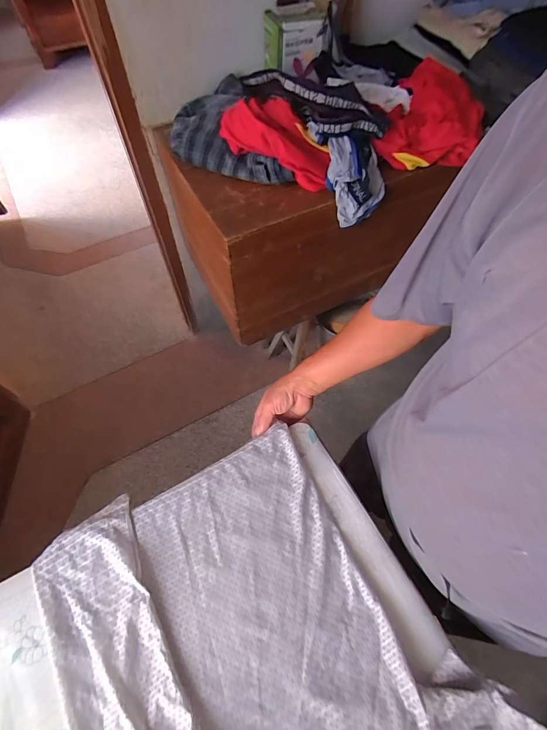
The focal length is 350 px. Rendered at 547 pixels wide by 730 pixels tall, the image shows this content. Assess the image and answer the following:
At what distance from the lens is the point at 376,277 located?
1.166 m

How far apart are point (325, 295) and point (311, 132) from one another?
17.08 inches

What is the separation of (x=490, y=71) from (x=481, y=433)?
1.094m

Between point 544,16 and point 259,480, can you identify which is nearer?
point 259,480

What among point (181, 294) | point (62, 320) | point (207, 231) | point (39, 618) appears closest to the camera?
point (39, 618)

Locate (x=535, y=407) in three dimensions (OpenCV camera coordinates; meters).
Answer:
(0.177, 0.029, 0.236)

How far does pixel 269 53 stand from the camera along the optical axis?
897 mm

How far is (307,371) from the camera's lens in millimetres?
587

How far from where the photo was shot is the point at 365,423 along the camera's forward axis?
5.083ft

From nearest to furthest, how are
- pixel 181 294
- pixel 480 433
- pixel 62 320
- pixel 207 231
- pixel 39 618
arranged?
1. pixel 480 433
2. pixel 39 618
3. pixel 207 231
4. pixel 181 294
5. pixel 62 320

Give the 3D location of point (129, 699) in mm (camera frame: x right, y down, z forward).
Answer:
(-178, 415, 434)

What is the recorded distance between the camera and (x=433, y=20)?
3.322ft

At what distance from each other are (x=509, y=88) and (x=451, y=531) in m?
1.080

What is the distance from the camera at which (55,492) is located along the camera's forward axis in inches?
54.39

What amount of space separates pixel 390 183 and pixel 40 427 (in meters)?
1.600

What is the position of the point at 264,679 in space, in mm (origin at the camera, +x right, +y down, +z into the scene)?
(-12, 403, 449)

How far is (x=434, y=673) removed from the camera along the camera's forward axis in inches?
17.84

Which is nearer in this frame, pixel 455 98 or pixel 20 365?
pixel 455 98

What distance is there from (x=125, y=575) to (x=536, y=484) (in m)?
0.516

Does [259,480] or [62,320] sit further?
[62,320]

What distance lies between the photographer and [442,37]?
98.6 cm

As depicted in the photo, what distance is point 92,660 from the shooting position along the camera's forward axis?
1.496 ft

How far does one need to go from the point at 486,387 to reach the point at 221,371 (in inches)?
57.97
